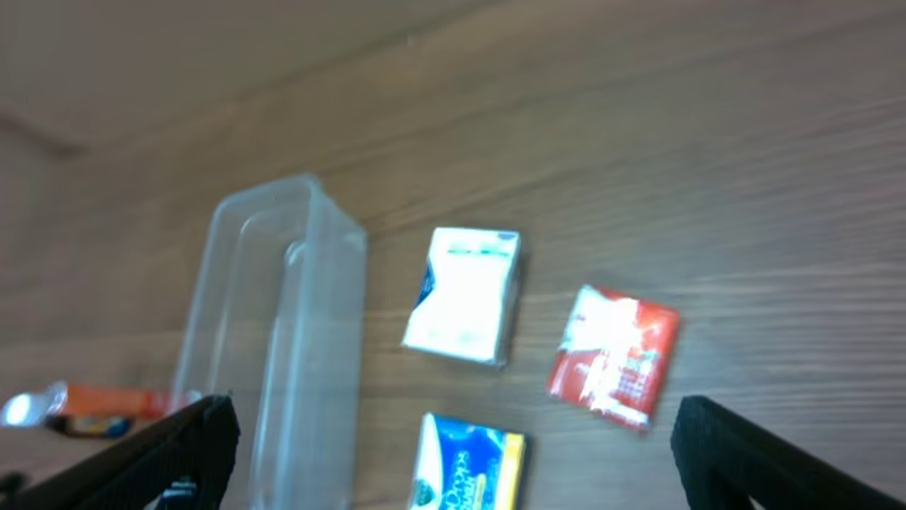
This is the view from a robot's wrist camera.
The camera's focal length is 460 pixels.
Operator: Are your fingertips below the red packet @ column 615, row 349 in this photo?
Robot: Yes
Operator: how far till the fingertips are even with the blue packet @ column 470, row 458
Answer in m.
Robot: 0.176 m
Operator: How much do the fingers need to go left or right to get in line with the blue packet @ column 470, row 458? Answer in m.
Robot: 0.015 m to the right
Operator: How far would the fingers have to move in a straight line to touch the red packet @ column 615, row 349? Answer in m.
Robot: 0.268 m
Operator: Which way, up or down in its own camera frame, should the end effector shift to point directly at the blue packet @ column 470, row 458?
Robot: Down
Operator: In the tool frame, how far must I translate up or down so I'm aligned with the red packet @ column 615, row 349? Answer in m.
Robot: 0.129 m down
